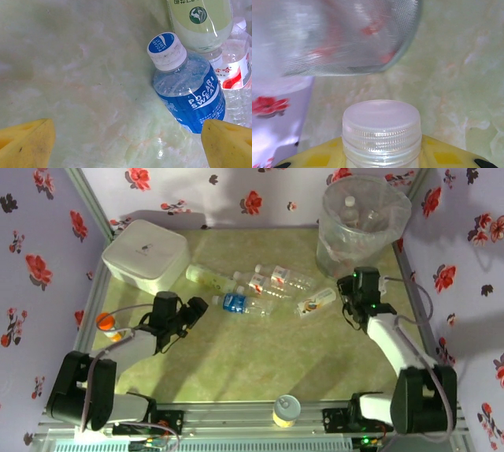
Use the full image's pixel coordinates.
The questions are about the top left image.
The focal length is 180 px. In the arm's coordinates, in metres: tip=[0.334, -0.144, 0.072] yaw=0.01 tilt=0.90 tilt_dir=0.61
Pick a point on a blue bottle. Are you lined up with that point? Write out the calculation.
Blue bottle: at (188, 88)
Spot straight below the gripper: (72, 96)
Error right in the image ≈ 0.086 m
Error up in the image ≈ 0.001 m
Image right, in the arm's axes = (cos(yaw), sin(yaw)) = (cos(0.01), sin(0.01)) = (1.000, 0.010)
Image up, in the arm's axes = (-sin(yaw), cos(yaw)) = (-0.010, 1.000)
Move = error right * image right + error up * image up = 0.086 * (1.000, 0.010) + 0.001 * (-0.010, 1.000) = (0.086, 0.002) m
Target = tip + move = (0.334, -0.144) + (0.086, 0.002) = (0.420, -0.142) m
Length of the move = sqrt(0.086^2 + 0.002^2) = 0.086 m
Lined up (within 0.02 m)? 0.086 >= 0.02, so no
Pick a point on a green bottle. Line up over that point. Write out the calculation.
Green bottle: at (194, 0)
Spot straight below the gripper: (72, 96)
Error right in the image ≈ 0.096 m
Error up in the image ≈ 0.081 m
Image right, in the arm's axes = (cos(yaw), sin(yaw)) = (cos(0.01), sin(0.01)) = (1.000, 0.010)
Image up, in the arm's axes = (-sin(yaw), cos(yaw)) = (-0.010, 1.000)
Move = error right * image right + error up * image up = 0.096 * (1.000, 0.010) + 0.081 * (-0.010, 1.000) = (0.095, 0.082) m
Target = tip + move = (0.334, -0.144) + (0.095, 0.082) = (0.429, -0.062) m
Length of the move = sqrt(0.095^2 + 0.082^2) = 0.125 m
Lined up before the move (within 0.02 m)? 0.125 >= 0.02, so no
